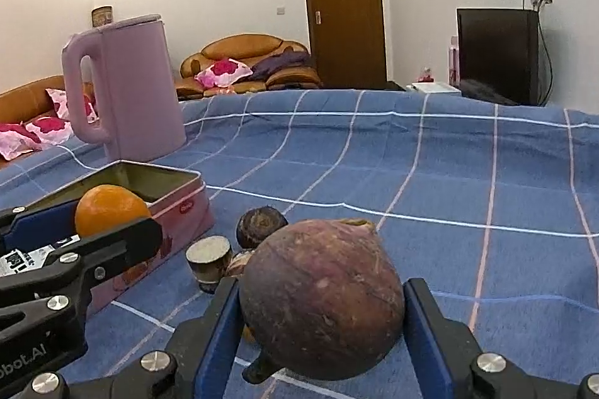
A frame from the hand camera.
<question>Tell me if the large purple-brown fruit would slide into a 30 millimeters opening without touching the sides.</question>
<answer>no</answer>
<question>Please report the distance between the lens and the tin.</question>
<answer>Roughly 305 millimeters from the viewpoint.</answer>
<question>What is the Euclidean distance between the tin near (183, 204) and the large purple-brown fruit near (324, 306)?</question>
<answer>That's roughly 242 millimeters.</answer>
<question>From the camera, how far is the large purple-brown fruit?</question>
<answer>It's 91 millimeters away.</answer>
